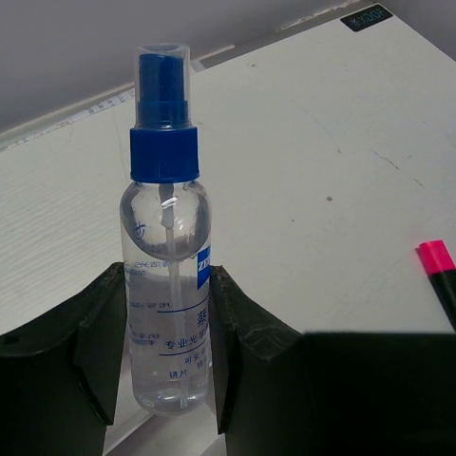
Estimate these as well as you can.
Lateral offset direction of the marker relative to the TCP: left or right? right
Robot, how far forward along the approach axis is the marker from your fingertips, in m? 0.112 meters
